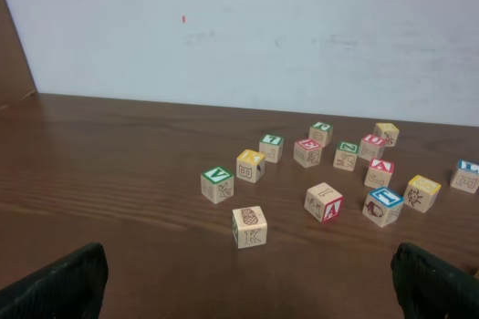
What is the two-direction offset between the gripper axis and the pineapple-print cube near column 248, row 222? 0.1 centimetres to the right; 11.8 centimetres down.
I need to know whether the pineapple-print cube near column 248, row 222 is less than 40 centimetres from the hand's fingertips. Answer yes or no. Yes.
